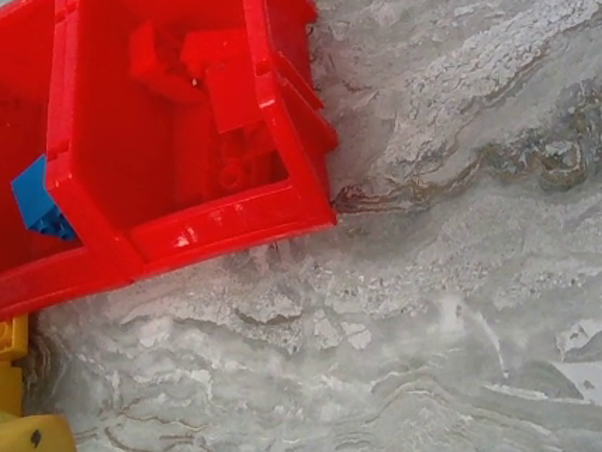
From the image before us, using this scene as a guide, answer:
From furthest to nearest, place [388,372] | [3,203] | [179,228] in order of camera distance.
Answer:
1. [3,203]
2. [179,228]
3. [388,372]

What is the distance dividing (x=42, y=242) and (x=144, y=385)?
134 mm

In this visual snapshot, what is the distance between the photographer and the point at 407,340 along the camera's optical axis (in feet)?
0.831

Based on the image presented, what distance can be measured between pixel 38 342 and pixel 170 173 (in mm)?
141

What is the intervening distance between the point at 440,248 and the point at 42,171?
0.812ft

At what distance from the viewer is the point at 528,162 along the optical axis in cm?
25.1

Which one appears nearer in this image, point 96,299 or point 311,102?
point 311,102

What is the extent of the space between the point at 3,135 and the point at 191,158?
153mm

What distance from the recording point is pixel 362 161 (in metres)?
0.292

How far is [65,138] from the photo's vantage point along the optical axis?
0.910 feet

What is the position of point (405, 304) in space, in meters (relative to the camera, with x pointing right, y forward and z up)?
(0.050, 0.258, -0.037)

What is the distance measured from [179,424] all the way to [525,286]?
19.2cm

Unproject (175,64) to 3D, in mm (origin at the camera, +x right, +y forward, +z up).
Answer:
(-73, 326, 94)

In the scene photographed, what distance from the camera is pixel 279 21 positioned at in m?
0.274

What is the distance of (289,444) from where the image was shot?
265 mm

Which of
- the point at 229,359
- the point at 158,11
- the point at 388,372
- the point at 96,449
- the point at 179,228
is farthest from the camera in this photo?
the point at 158,11

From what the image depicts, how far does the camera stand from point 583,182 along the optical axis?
0.236m

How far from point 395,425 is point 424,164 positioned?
127mm

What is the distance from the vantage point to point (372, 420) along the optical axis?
250 mm

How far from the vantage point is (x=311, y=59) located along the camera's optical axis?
327mm

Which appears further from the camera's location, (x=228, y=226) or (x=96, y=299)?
(x=96, y=299)

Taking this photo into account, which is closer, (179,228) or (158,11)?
(179,228)

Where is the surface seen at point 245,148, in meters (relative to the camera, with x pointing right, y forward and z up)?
(-0.028, 0.283, 0.039)
